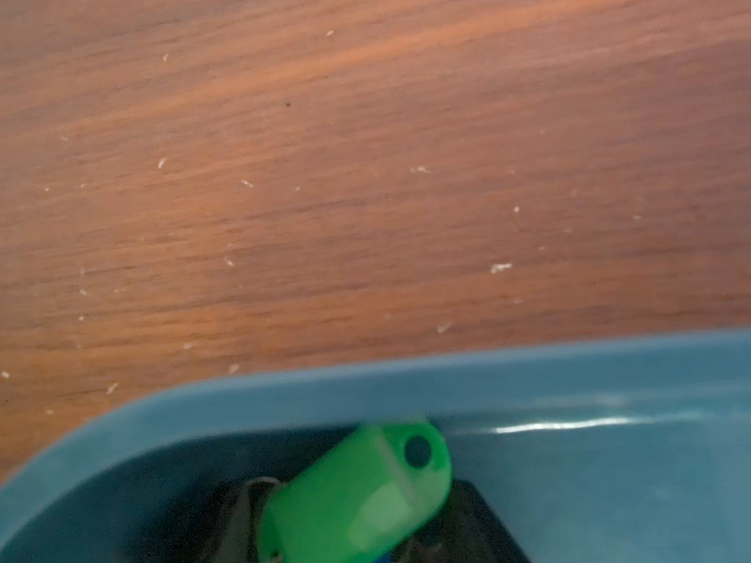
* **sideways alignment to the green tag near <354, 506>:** Right by 3 millimeters.
